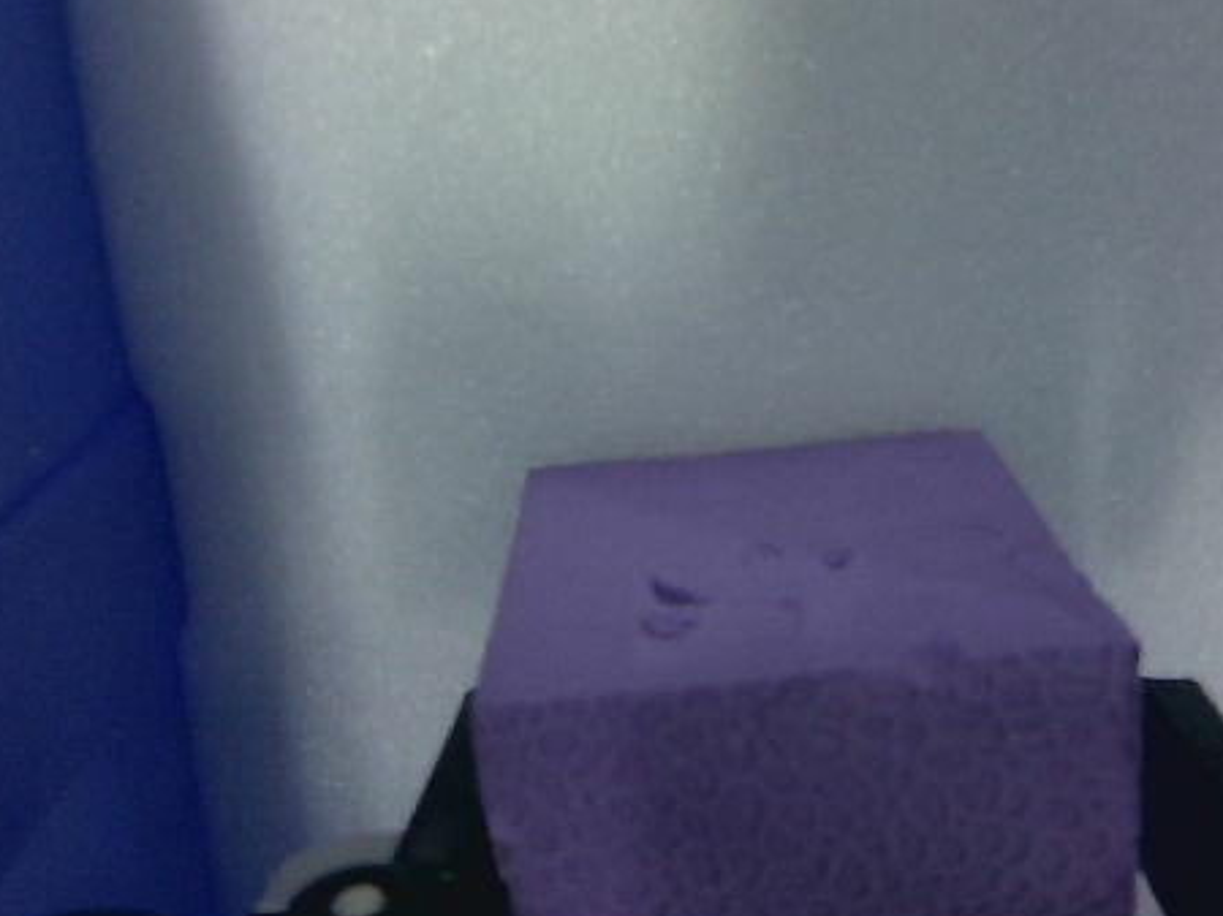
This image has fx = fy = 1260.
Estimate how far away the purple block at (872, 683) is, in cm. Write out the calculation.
Real size ≈ 6.4 cm
Endpoints: (479, 683), (1140, 683)
Size in the image = 1140 - 479 = 661 px
Depth = focal length * real size / size in the image = 1260 * 6.4 / 661 = 12.2 cm
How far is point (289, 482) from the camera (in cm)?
17.3
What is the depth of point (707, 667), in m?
0.12
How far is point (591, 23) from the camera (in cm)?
15.8
